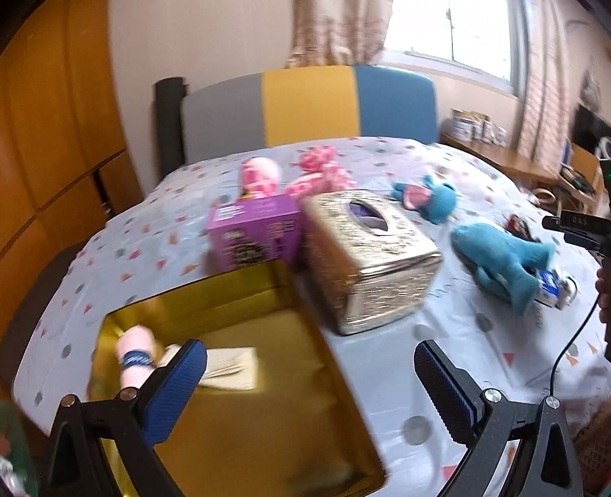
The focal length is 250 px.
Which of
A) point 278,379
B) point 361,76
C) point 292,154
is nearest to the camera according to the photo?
point 278,379

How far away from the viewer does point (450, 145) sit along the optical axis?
1.11 m

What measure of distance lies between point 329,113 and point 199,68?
0.74 meters

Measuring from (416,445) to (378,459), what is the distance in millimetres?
68

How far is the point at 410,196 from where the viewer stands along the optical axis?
1.622 ft

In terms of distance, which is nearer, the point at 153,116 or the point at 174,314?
the point at 174,314

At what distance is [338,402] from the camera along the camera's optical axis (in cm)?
21.1

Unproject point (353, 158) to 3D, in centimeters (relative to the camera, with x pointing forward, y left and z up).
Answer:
(73.9, -14.8, 28.2)

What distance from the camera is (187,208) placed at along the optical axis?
573mm

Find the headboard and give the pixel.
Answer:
(308, 102)

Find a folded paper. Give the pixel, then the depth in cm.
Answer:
(231,368), 23.1 cm

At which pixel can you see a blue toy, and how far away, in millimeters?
(430, 199), 456 millimeters

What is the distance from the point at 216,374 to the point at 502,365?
0.34 meters

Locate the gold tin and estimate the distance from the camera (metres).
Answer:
(239, 301), 0.328 metres

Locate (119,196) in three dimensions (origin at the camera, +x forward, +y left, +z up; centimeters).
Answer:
(105.9, 100.6, 30.4)

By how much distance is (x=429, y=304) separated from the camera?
303 mm

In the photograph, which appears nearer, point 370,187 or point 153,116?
point 370,187

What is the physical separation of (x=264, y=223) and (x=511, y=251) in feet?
1.22

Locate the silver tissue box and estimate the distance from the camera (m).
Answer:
(369, 256), 0.231 m

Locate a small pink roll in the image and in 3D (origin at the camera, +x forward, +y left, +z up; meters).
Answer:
(134, 359), at (0.215, 0.198, -0.123)

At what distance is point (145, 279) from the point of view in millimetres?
389

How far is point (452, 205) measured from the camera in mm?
435

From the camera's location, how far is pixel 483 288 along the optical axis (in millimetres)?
317
